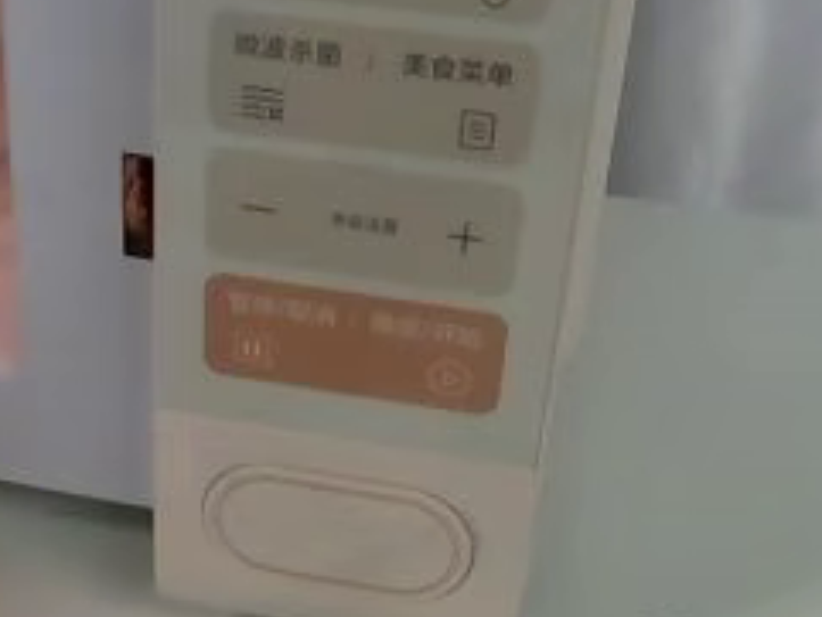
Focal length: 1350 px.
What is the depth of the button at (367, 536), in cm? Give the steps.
Actual size: about 5.7 cm
Edge pixels: (206, 507), (471, 555)
Size in the image = sqrt((471 - 206)^2 + (555 - 507)^2) = 269 px
Distance from the camera = focal length * actual size / size in the image = 1350 * 5.7 / 269 = 28.6 cm
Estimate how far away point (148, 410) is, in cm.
30.8
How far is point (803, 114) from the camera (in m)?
0.60
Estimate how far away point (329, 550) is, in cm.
28.5
